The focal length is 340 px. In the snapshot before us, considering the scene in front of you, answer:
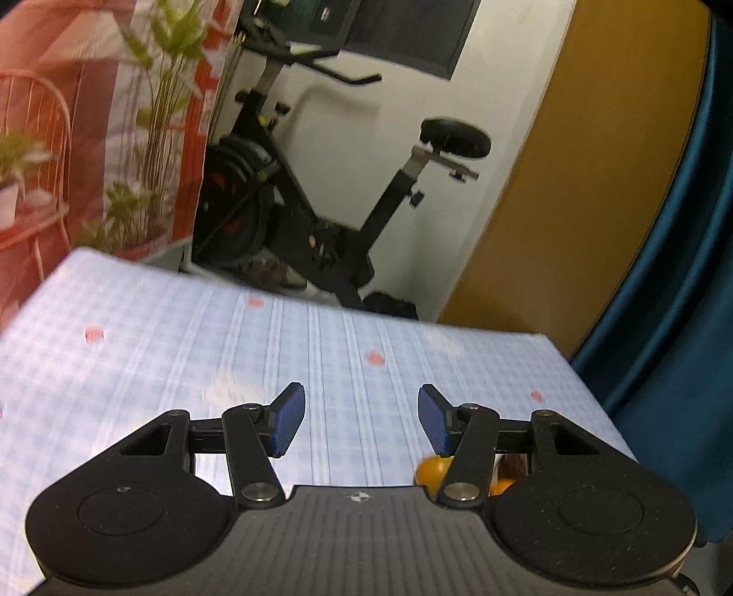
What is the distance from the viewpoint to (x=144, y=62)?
1.776 ft

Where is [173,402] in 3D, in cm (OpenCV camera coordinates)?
(-17.8, 8.9, 28.4)

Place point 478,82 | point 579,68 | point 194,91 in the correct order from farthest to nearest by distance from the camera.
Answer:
1. point 478,82
2. point 194,91
3. point 579,68

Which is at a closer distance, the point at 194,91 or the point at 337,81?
the point at 194,91

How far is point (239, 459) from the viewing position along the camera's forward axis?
71 millimetres

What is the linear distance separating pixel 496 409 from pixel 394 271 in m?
0.97

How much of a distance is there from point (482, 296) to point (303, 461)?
0.53 meters

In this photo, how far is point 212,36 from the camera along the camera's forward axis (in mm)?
676

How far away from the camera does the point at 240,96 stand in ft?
3.05

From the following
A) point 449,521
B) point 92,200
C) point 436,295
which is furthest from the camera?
point 436,295

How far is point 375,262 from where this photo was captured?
1.35m

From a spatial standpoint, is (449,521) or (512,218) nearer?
(449,521)

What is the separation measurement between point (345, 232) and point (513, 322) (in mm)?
603

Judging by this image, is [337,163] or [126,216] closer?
[126,216]

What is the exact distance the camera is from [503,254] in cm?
63.1

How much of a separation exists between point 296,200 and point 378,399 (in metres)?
0.83

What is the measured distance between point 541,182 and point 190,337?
0.62m

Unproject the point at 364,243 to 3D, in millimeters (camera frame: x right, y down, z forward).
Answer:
(12, -207, 1059)

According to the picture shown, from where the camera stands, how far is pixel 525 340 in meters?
0.60

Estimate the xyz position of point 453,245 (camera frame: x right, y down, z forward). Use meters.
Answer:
(0.351, -0.241, 1.250)

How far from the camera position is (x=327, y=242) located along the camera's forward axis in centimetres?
108.1

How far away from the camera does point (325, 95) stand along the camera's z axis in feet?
3.64

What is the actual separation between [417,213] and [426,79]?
510 mm
